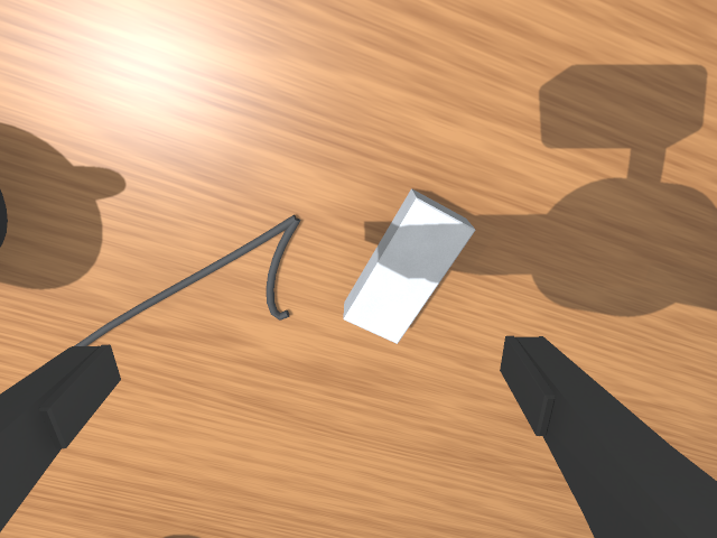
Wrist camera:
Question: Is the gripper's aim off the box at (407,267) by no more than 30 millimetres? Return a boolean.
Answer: false

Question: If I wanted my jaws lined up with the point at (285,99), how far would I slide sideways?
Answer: 22 millimetres left

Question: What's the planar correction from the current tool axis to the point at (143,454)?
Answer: 146 millimetres left, 188 millimetres down

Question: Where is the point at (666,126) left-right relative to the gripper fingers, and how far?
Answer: 173 millimetres right

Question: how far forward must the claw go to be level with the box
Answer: 114 millimetres

